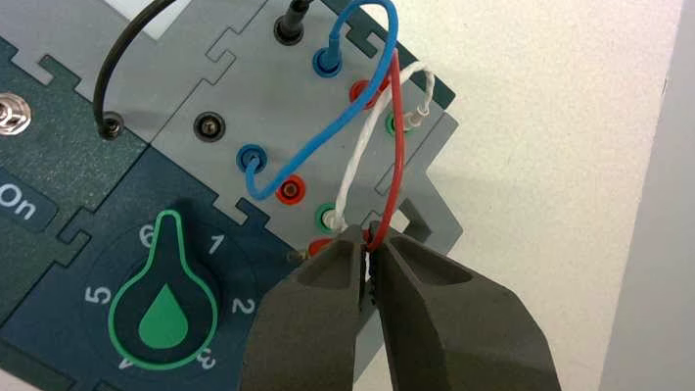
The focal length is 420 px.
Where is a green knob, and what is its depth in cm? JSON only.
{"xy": [163, 304], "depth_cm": 16.5}
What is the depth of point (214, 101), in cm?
18.5
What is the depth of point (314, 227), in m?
0.199
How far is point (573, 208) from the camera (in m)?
0.333
